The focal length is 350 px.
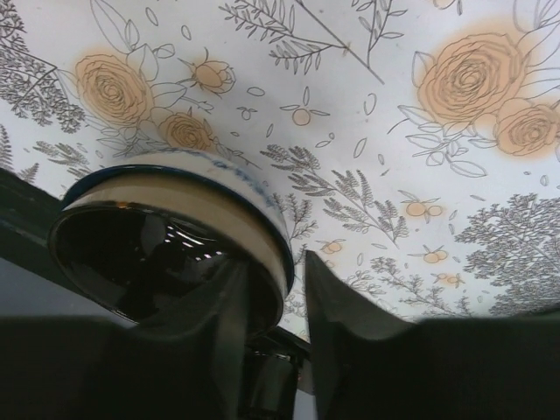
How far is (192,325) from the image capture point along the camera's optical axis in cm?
6.9

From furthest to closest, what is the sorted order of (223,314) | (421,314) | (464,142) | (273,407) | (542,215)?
(273,407) > (421,314) > (542,215) > (464,142) > (223,314)

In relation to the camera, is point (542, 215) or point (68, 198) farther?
point (542, 215)

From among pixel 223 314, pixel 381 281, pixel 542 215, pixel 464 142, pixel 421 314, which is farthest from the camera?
pixel 421 314

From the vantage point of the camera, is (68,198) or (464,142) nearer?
(68,198)

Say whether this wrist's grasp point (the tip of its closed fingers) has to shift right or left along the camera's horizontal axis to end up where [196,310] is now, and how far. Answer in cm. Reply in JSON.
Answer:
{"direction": "left", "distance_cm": 1.9}

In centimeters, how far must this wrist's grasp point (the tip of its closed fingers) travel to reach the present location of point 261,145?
6.8

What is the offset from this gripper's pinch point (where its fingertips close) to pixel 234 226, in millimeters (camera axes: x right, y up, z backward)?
(-16, 14, 14)

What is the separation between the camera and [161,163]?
0.136 metres

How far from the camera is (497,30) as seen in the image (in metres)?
0.135

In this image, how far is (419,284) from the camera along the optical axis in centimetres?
25.3

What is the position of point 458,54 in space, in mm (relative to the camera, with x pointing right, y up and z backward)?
(75, 67, -143)

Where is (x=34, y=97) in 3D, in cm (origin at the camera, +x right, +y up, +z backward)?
(-13.4, 6.3, -18.5)

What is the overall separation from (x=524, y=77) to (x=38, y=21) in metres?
0.218

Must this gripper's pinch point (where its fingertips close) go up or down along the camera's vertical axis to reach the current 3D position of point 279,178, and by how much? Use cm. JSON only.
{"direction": "up", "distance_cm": 4.0}

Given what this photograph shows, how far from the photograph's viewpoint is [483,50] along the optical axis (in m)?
0.140

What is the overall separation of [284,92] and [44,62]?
0.399 ft

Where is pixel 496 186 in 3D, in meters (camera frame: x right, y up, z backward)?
(0.118, 0.015, -0.185)

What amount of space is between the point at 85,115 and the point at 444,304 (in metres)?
0.278

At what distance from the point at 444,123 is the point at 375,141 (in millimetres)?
33

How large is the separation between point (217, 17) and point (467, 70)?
0.360ft

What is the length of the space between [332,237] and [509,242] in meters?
0.109

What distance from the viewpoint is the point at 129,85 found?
17.2 centimetres

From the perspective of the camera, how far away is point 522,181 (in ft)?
0.592

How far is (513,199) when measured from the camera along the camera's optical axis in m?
0.189

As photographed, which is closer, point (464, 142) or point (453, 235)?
point (464, 142)

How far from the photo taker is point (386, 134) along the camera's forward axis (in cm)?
17.3
